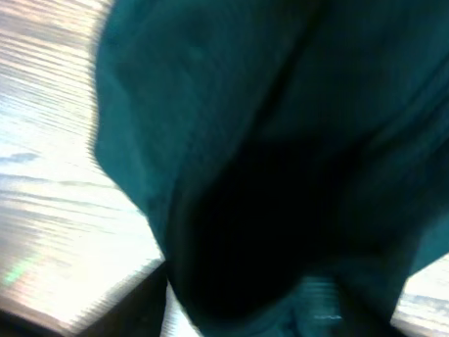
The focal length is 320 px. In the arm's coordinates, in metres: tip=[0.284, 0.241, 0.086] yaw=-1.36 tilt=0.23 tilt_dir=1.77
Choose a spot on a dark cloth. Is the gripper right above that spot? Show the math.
Dark cloth: at (328, 135)
Where the gripper would land: (280, 157)
Error right in the picture ~ 0.024 m
Error up in the picture ~ 0.014 m
Picture right, in the arm's axes = (cos(yaw), sin(yaw)) = (cos(-1.36), sin(-1.36)) = (0.209, -0.978)
Picture up, in the arm's axes = (-sin(yaw), cos(yaw)) = (0.978, 0.209)
Move = error right * picture right + error up * picture up = 0.024 * (0.209, -0.978) + 0.014 * (0.978, 0.209) = (0.019, -0.021) m
Goal = tip + move = (0.284, 0.241) + (0.019, -0.021) = (0.303, 0.220) m
Length of the move = sqrt(0.019**2 + (-0.021)**2) = 0.028 m
Lined up (within 0.02 m)? 0.028 >= 0.02, so no
